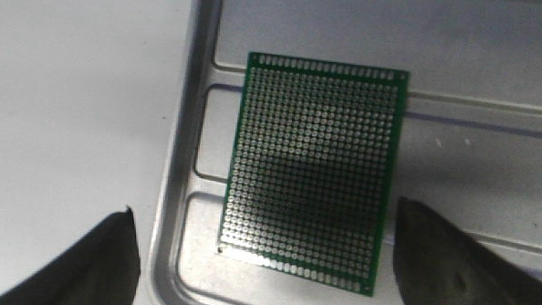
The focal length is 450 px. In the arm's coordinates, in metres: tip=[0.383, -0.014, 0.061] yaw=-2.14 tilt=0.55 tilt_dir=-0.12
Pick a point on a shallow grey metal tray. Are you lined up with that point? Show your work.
Shallow grey metal tray: pixel (180, 184)
Where the gripper would land: (305, 220)
Gap right in the image ≈ -0.051 m
Gap up in the image ≈ 0.014 m
Image right, in the arm's axes = (cos(yaw), sin(yaw)) = (cos(-2.14), sin(-2.14)) = (-0.539, -0.842)
Image up, in the arm's axes = (-sin(yaw), cos(yaw)) = (0.842, -0.539)
Move = gap right × image right + gap up × image up = -0.051 × (-0.539, -0.842) + 0.014 × (0.842, -0.539) = (0.039, 0.035) m
Goal = tip + move = (0.383, -0.014) + (0.039, 0.035) = (0.422, 0.021) m
Distance to move = √(0.039² + 0.035²) = 0.052 m
Lined up (within 0.02 m)? 0.052 ≥ 0.02, so no
